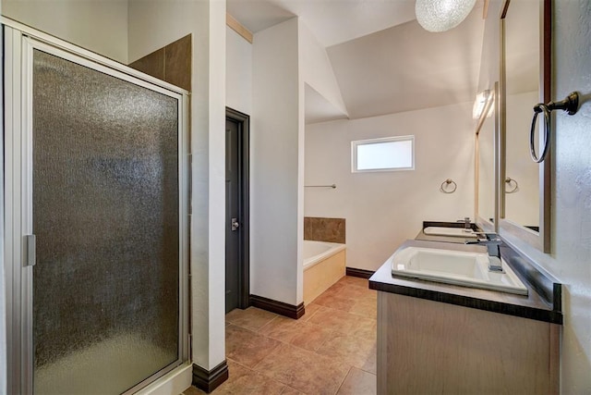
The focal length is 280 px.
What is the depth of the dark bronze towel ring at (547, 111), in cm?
85.5
